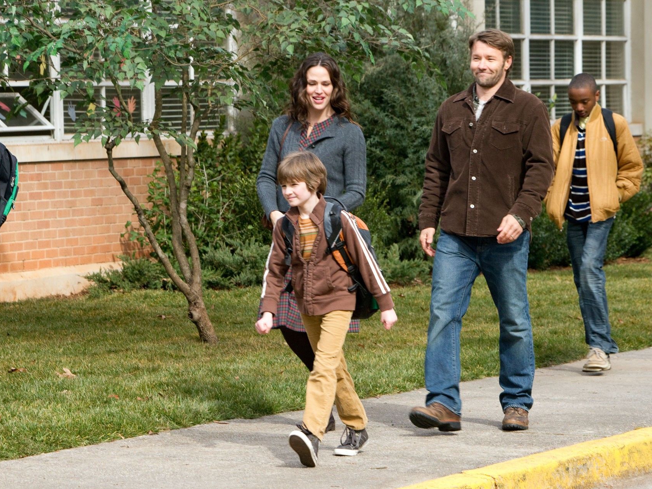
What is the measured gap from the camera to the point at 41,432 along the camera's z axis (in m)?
10.5

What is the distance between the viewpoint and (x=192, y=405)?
1171cm

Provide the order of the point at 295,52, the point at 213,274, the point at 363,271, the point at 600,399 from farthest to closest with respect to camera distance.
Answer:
the point at 213,274 → the point at 295,52 → the point at 600,399 → the point at 363,271

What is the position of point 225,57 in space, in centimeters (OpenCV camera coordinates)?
(-73, -136, 1541)

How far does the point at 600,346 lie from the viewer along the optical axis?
47.7 ft

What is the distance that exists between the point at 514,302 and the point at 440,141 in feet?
3.19

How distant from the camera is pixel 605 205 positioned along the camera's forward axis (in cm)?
1411

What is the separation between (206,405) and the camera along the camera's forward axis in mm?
11781

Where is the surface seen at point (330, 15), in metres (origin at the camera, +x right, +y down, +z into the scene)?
(0.03, -1.70, 15.78)

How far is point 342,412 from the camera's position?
395 inches

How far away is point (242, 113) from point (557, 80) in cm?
1015

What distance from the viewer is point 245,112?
2745 cm

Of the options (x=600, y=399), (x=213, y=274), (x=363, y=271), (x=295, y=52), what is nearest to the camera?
(x=363, y=271)

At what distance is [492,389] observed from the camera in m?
13.3

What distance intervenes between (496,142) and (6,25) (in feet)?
15.7

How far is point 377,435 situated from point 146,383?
8.81ft

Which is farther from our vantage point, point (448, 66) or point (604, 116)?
point (448, 66)

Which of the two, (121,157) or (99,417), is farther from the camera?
(121,157)

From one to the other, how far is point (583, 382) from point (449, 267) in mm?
3248

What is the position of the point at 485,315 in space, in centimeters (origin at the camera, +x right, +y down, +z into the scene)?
(150, 67, 1998)

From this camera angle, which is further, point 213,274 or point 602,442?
point 213,274

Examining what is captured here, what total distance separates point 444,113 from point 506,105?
1.52ft

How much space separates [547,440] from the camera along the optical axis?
34.5 ft
